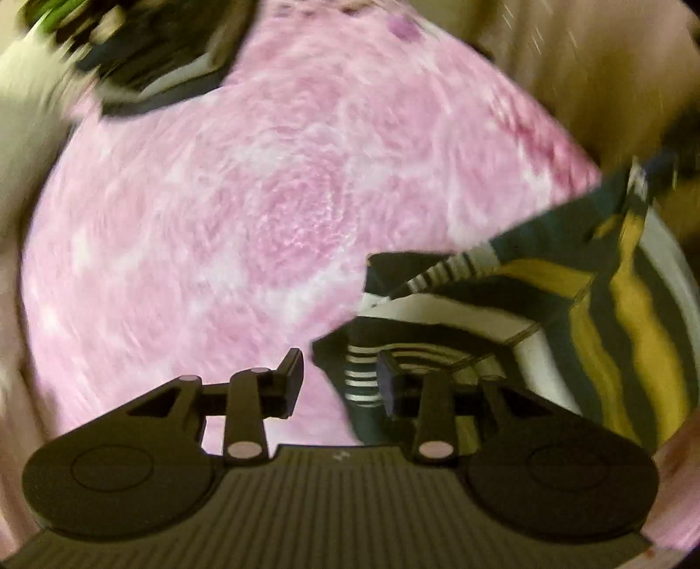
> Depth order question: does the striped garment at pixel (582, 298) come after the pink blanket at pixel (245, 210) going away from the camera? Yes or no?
No
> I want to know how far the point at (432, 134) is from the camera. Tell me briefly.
It's 290 mm away.
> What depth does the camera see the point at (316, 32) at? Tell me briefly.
360 mm.
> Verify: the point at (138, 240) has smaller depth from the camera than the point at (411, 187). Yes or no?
No
